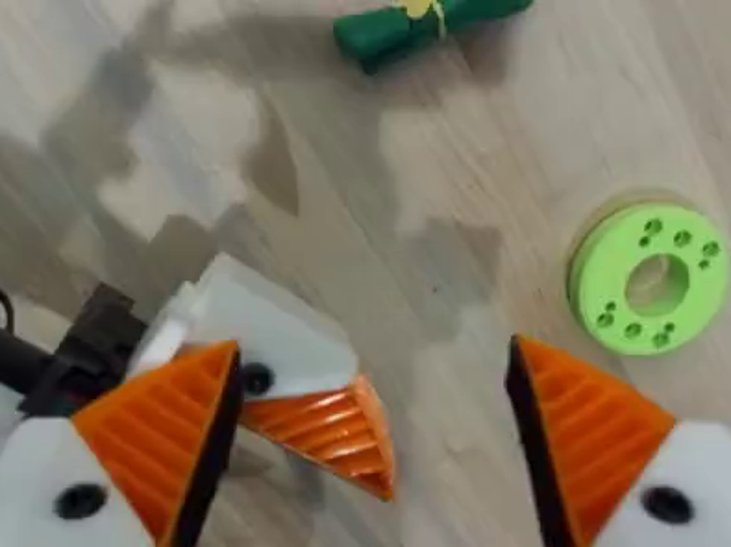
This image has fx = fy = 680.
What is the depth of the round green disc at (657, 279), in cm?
38.5
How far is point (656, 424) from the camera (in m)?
0.130
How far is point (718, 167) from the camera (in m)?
0.381
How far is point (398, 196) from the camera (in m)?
0.368
